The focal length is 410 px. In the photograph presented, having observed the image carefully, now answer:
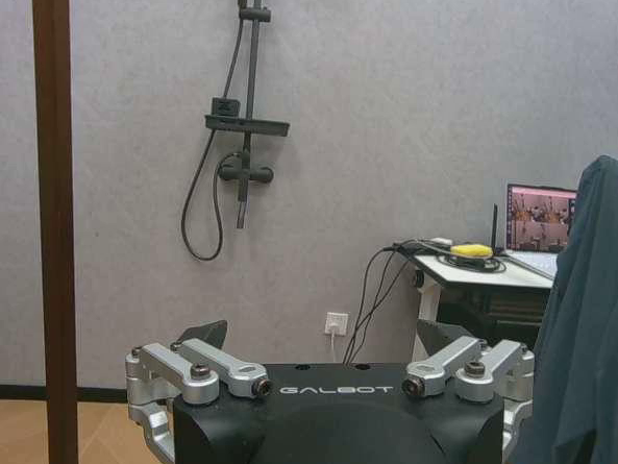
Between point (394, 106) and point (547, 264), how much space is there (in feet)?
2.399

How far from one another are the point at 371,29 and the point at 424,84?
0.887 ft

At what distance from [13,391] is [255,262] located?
107.8cm

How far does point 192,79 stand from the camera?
1418 mm

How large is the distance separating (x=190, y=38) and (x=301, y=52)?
385 mm

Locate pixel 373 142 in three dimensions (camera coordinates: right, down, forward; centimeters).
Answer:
(23.6, -32.7, 150.7)

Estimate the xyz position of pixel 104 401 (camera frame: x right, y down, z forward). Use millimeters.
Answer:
(-808, 672, 1594)

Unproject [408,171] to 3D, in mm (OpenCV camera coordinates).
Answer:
(368, -225, 1537)

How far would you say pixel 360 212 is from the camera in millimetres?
1549

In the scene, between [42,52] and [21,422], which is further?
[21,422]

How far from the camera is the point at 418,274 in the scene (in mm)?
1342

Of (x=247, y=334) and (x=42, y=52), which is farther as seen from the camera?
(x=247, y=334)

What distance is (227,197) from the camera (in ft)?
4.905

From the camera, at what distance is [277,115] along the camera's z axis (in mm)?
1463

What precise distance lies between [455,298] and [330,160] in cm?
64.5

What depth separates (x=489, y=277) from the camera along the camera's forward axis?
44.51 inches

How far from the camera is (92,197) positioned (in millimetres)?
1462

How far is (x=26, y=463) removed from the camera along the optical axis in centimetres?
127.1

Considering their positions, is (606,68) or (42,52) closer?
(42,52)

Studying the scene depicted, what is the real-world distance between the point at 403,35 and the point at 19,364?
1890 mm

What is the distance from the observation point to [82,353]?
5.120 feet
